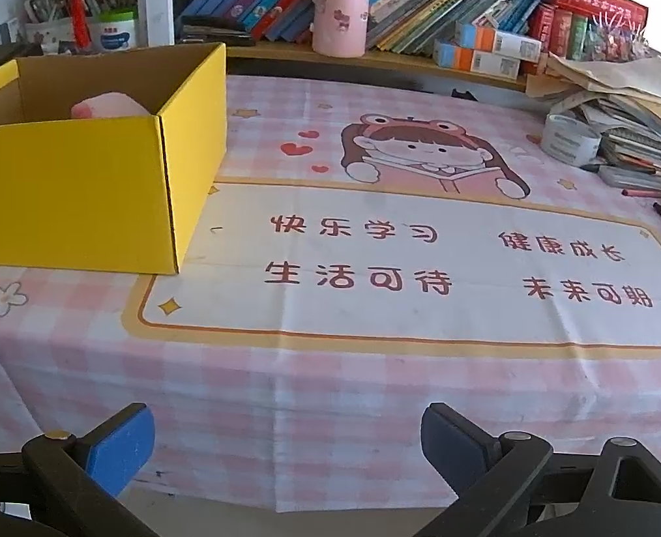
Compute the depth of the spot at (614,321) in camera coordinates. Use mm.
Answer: ~333 mm
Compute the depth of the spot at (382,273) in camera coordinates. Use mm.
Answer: ~348 mm
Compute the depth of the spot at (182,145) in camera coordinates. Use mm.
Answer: ~306 mm
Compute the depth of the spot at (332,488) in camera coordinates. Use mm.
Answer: ~340 mm
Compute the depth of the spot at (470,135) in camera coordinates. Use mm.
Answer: ~600 mm
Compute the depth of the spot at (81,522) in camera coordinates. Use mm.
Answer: ~56 mm
